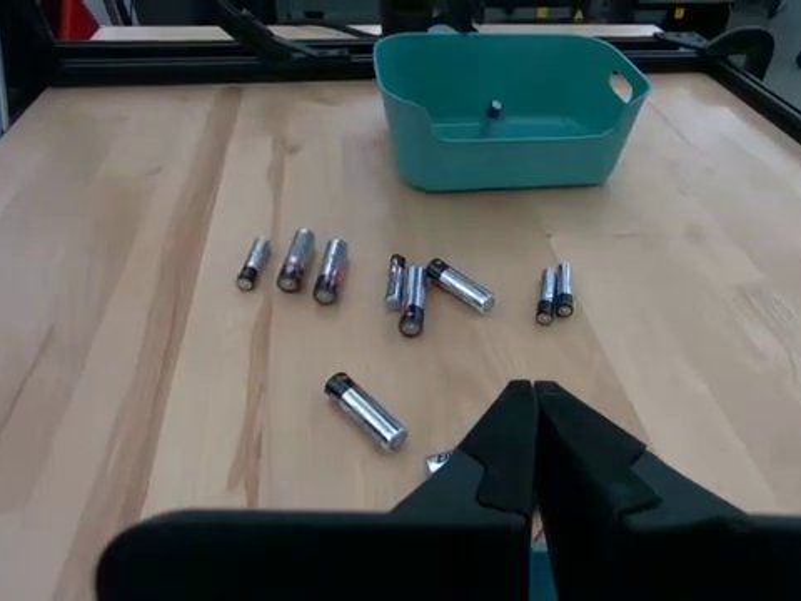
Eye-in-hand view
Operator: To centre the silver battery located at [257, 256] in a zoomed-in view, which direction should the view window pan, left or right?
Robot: left
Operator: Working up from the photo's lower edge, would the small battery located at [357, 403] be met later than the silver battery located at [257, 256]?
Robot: no
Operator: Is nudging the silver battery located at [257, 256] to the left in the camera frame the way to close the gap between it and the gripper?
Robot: no
